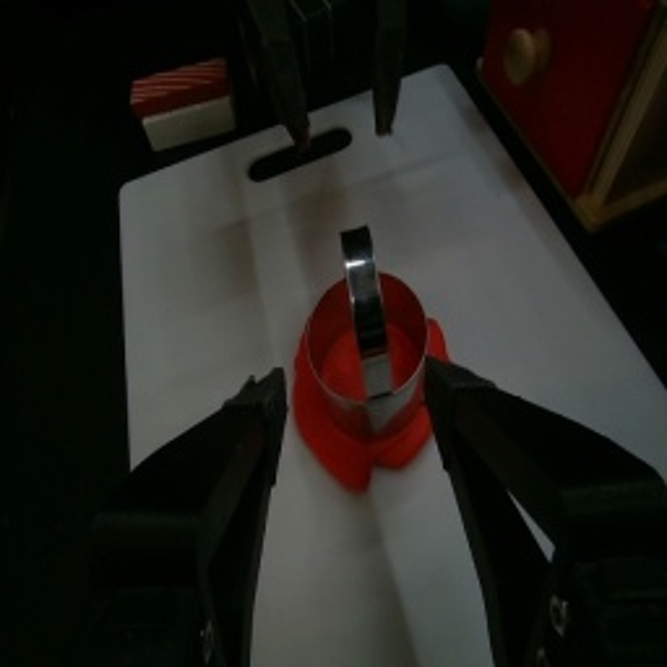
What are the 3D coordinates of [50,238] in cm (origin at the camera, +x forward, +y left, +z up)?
(28.5, 19.9, 5.0)

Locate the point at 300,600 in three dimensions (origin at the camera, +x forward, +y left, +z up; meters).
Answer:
(0.178, 0.014, -0.088)

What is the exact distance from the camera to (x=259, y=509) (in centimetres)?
11.4

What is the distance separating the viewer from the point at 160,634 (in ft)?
0.214

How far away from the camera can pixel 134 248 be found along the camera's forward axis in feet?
0.904

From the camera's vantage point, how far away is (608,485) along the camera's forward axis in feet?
0.236

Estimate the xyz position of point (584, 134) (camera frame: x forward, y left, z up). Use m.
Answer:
(0.219, -0.137, 0.081)

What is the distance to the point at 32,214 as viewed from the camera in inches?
11.66

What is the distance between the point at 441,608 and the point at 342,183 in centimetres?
20.7

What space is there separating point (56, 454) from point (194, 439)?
0.170 m

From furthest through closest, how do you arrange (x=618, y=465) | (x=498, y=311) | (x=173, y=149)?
(x=173, y=149) → (x=498, y=311) → (x=618, y=465)

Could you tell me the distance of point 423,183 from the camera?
0.284 meters

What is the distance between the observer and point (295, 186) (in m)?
0.291

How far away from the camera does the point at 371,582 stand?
0.590 ft

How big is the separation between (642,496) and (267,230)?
9.37 inches

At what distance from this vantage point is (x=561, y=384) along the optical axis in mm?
214

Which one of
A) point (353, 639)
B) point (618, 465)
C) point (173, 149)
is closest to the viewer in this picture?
point (618, 465)

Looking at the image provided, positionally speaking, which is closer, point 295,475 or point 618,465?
point 618,465

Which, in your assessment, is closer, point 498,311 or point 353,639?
point 353,639

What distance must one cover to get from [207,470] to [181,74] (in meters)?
0.293

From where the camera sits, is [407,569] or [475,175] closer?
[407,569]

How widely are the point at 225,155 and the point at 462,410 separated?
260mm

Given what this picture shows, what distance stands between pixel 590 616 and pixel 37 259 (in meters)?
0.331
